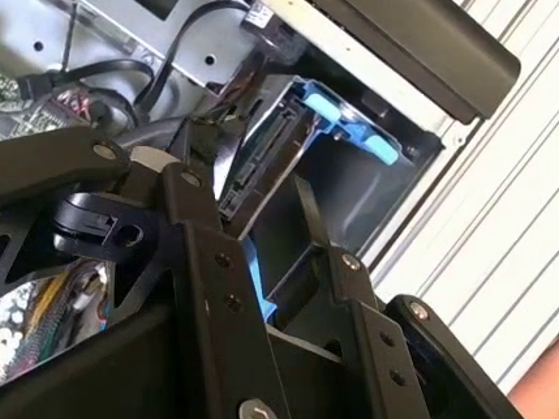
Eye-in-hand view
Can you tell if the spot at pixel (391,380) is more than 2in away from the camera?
yes
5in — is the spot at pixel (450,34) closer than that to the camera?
no
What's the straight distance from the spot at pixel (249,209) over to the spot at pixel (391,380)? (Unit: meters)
I get 0.147m.
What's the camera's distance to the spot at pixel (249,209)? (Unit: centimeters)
Roughly 22.7cm from the viewpoint.
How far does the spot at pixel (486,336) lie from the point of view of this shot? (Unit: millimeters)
The depth is 468mm.
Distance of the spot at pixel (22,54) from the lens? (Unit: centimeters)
Approximately 31.2cm.
